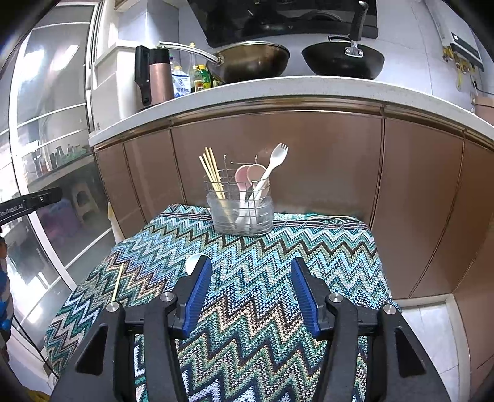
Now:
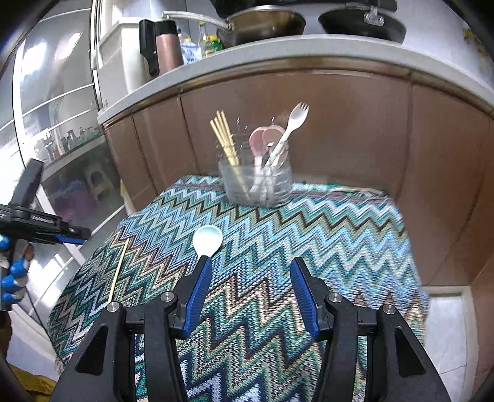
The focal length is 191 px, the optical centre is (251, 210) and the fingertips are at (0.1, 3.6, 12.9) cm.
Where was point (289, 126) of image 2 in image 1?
[271, 164]
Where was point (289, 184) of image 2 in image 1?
[270, 215]
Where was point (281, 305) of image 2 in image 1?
[267, 321]
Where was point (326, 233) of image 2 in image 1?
[305, 258]
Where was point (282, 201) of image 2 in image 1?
[264, 230]
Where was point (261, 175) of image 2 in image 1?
[245, 208]
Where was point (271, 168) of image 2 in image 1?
[254, 201]
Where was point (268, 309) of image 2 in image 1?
[256, 324]
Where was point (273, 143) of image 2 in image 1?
[256, 180]
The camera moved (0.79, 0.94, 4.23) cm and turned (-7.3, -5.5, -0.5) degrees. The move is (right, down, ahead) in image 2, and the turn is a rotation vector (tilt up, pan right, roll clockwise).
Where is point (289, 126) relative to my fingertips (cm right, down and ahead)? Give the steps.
Match in image 1: (271, 164)
Lens distortion: too large to triangulate
Depth ≈ 30.2 cm
Right of the camera ≈ 6.6 cm
Down from the camera ≈ -14.5 cm
From the fingertips = (right, down, depth) − fingertips = (6.6, -14.5, 30.2) − (0.1, 3.6, 12.9) = (6.5, -18.1, 17.3) cm
Between the fingers? no
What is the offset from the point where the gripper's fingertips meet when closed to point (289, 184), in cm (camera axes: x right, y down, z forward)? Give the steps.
Match in image 1: (270, 215)
Lens distortion: small
Without the rotation = (270, 215) rotated by (7.3, 5.5, 0.5) degrees = (289, 191)
Parallax in y = 191 − 184 = 7 px, too small to triangulate
Depth ≈ 35.6 cm
Right of the camera ≈ 7.2 cm
Down from the camera ≈ -5.0 cm
From the fingertips = (right, down, depth) − fingertips = (7.2, -5.0, 35.6) − (0.1, 3.6, 12.9) = (7.1, -8.6, 22.7) cm
Between the fingers? no
